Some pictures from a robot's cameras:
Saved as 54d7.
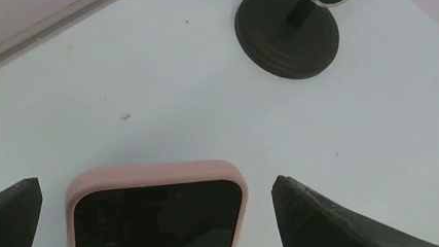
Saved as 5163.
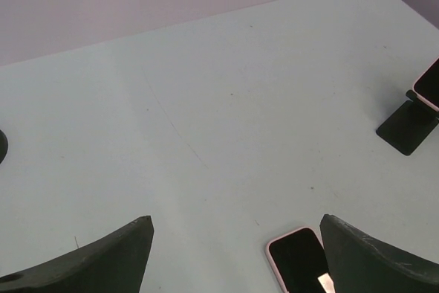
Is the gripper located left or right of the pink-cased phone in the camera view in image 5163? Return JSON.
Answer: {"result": "left"}
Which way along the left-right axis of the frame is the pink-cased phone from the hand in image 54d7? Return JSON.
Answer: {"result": "left"}
